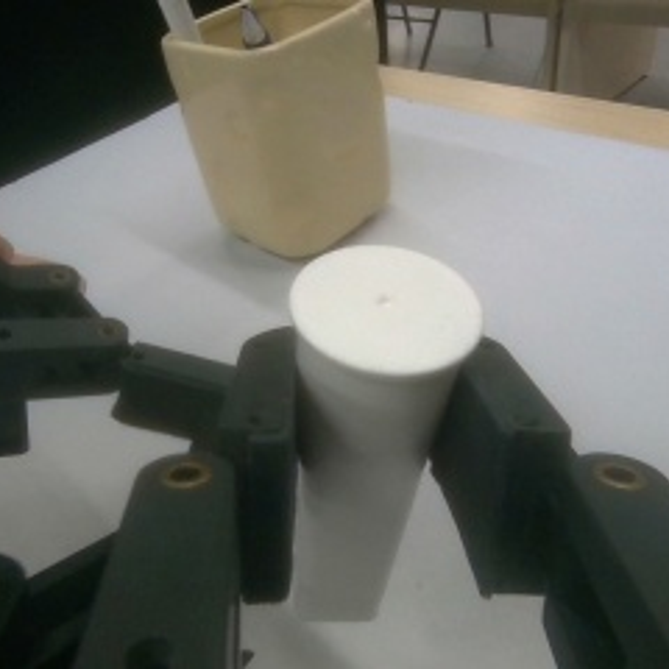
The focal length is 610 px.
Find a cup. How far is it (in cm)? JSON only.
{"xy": [280, 101], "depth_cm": 26.2}
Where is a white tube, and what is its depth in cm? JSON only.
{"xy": [383, 308], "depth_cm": 8.0}
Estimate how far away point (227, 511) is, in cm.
6.0
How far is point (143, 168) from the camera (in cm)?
44.5
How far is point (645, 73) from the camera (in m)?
1.93
